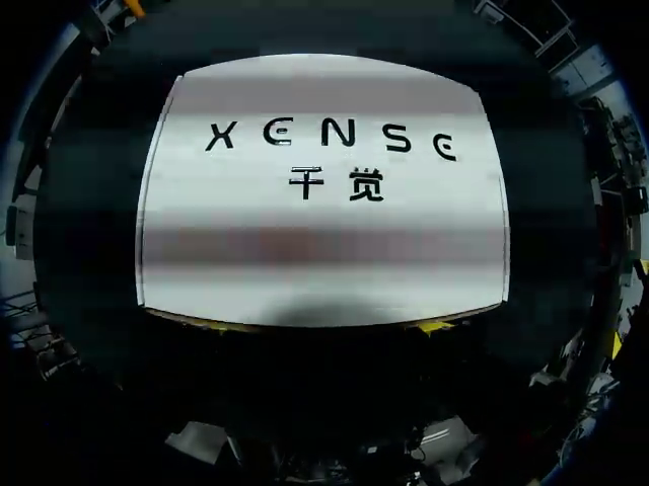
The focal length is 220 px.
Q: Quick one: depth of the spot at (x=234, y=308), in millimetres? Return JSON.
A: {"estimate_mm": 76}
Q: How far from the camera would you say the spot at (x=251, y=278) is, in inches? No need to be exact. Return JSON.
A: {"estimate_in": 3}
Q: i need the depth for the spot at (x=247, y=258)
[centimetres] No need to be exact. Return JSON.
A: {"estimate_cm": 8}
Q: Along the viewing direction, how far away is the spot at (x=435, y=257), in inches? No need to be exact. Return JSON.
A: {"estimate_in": 3}
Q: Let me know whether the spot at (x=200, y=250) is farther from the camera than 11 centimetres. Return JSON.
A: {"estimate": false}
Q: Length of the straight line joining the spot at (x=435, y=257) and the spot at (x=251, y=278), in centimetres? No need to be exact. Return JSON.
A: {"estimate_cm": 7}
